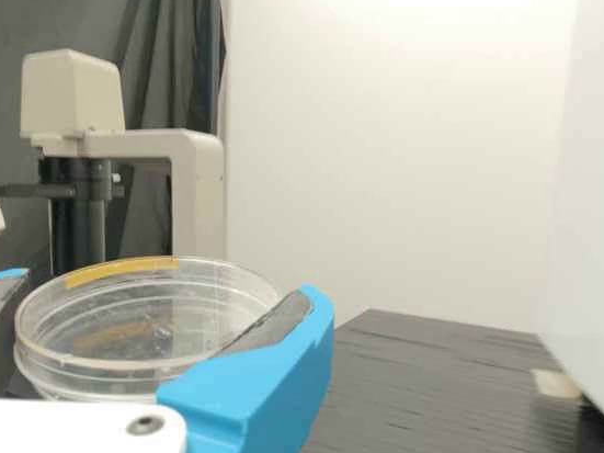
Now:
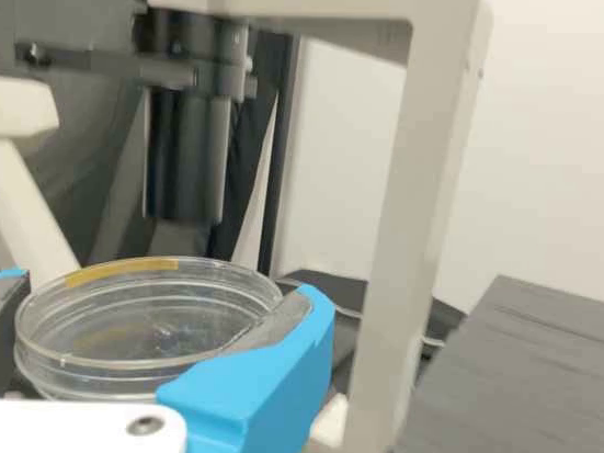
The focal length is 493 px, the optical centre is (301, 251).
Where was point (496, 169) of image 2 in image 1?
[380, 228]
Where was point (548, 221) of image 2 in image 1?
[426, 265]
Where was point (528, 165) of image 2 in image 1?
[404, 222]
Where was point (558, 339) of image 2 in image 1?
[384, 345]
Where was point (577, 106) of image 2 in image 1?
[430, 174]
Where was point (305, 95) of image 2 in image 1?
[226, 185]
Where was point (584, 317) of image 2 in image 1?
[420, 331]
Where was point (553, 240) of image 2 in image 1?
[432, 281]
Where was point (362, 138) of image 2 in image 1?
[275, 215]
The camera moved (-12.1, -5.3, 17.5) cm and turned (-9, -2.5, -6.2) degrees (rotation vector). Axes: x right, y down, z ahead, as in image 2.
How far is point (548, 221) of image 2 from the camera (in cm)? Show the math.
Match in image 1: (426, 265)
Lens distortion: small
With the camera's turn undone = (426, 265) rotated by (9, 2.5, 6.2) degrees = (452, 202)
Shift in x = 452 - 548 = -96 px
Pixels from centre = 452 - 301 = 151 px
Depth = (focal length × move right - pixels from centre × move ahead) / shift = (493 × (-12.1) - 151 × 17.5) / (-96) = (-5965.3 - 2642.5) / (-96) = -8607.8 / (-96) = 89.7 cm
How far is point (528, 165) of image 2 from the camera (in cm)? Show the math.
Match in image 1: (404, 222)
Lens distortion: small
With the camera's turn undone = (404, 222) rotated by (9, 2.5, 6.2) degrees = (436, 155)
Shift in x = 436 - 528 = -92 px
Pixels from centre = 436 - 301 = 135 px
Depth = (focal length × move right - pixels from centre × move ahead) / shift = (493 × (-12.1) - 135 × 17.5) / (-92) = (-5965.3 - 2362.5) / (-92) = -8327.8 / (-92) = 90.5 cm
